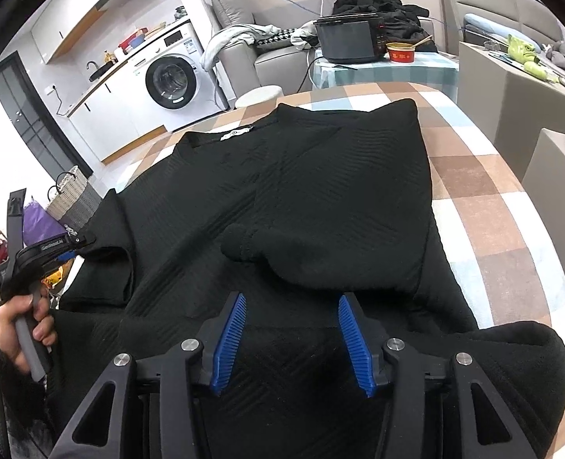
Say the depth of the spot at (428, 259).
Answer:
From the viewpoint of this photo, the spot at (428, 259) is 14.5 centimeters away.
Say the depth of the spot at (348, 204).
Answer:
The camera is separated from the spot at (348, 204) by 20.7 centimeters.
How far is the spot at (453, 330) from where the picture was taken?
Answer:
The camera sees the spot at (453, 330) at a depth of 11.7 centimeters.
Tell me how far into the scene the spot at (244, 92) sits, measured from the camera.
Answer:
The camera sees the spot at (244, 92) at a depth of 151.7 centimeters.
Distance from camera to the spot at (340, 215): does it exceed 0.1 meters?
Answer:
Yes.
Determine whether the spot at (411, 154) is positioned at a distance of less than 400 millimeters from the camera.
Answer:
Yes.
